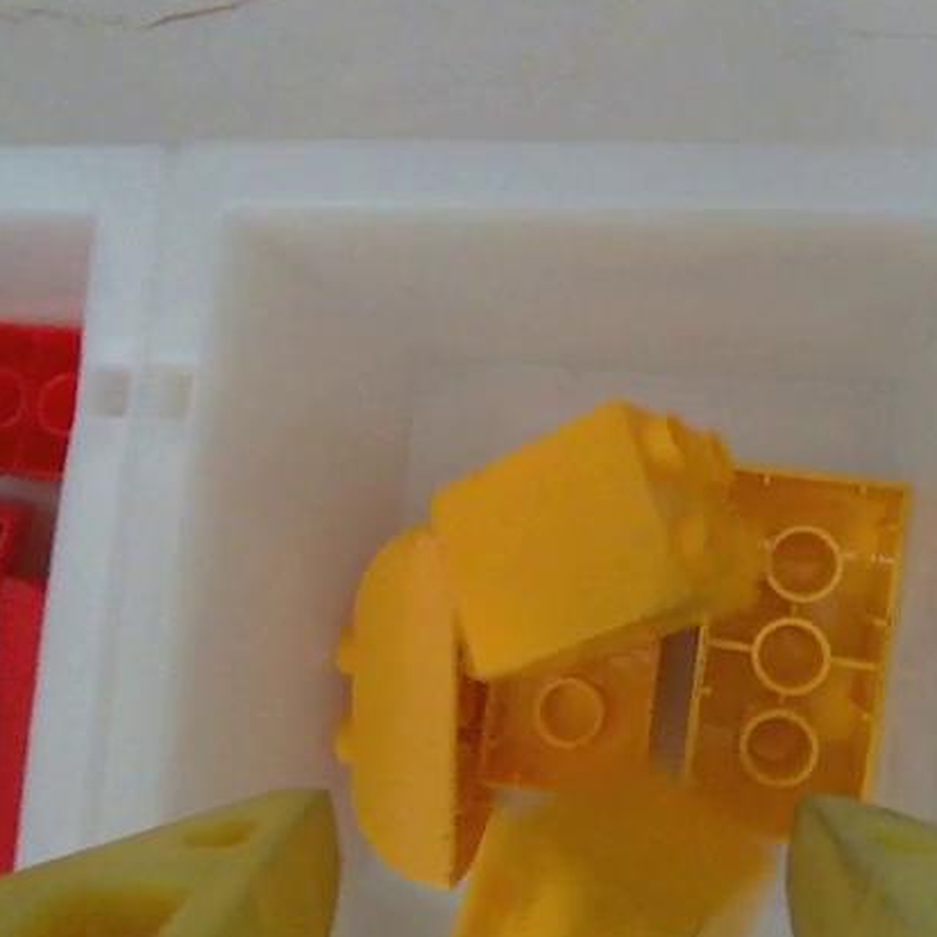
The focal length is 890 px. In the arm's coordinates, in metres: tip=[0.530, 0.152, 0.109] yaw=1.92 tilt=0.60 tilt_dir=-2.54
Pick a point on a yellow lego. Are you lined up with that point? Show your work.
Yellow lego: pixel (591, 545)
Where the gripper would land, going straight down: (625, 748)
Offset right in the image: about -0.002 m
Offset up in the image: about 0.033 m
Image right, in the arm's axes = (cos(yaw), sin(yaw)) = (cos(1.92), sin(1.92)) = (-0.342, 0.940)
Image up, in the arm's axes = (-sin(yaw), cos(yaw)) = (-0.940, -0.342)
Move = offset right * image right + offset up * image up = -0.002 * (-0.342, 0.940) + 0.033 * (-0.940, -0.342) = (-0.030, -0.013) m
Goal = tip + move = (0.530, 0.152) + (-0.030, -0.013) = (0.500, 0.139) m
Distance to move = sqrt((-0.030)^2 + (-0.013)^2) = 0.033 m
Lined up (within 0.02 m)? 0.033 >= 0.02, so no
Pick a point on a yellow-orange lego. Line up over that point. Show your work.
Yellow-orange lego: pixel (788, 704)
Where the gripper would land, going straight down: (625, 748)
Offset right in the image: about 0.028 m
Offset up in the image: about 0.008 m
Image right, in the arm's axes = (cos(yaw), sin(yaw)) = (cos(1.92), sin(1.92)) = (-0.342, 0.940)
Image up, in the arm's axes = (-sin(yaw), cos(yaw)) = (-0.940, -0.342)
Move = offset right * image right + offset up * image up = 0.028 * (-0.342, 0.940) + 0.008 * (-0.940, -0.342) = (-0.017, 0.024) m
Goal = tip + move = (0.530, 0.152) + (-0.017, 0.024) = (0.513, 0.176) m
Distance to move = sqrt((-0.017)^2 + 0.024^2) = 0.029 m
Lined up before moving (within 0.02 m)? 0.029 >= 0.02, so no
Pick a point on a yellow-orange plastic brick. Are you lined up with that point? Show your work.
Yellow-orange plastic brick: pixel (561, 727)
Where the gripper would land, going straight down: (625, 748)
Offset right in the image: about -0.011 m
Offset up in the image: about 0.003 m
Image right, in the arm's axes = (cos(yaw), sin(yaw)) = (cos(1.92), sin(1.92)) = (-0.342, 0.940)
Image up, in the arm's axes = (-sin(yaw), cos(yaw)) = (-0.940, -0.342)
Move = offset right * image right + offset up * image up = -0.011 * (-0.342, 0.940) + 0.003 * (-0.940, -0.342) = (0.001, -0.011) m
Goal = tip + move = (0.530, 0.152) + (0.001, -0.011) = (0.531, 0.141) m
Distance to move = sqrt(0.001^2 + (-0.011)^2) = 0.011 m
Lined up (within 0.02 m)? 0.011 < 0.02, so yes
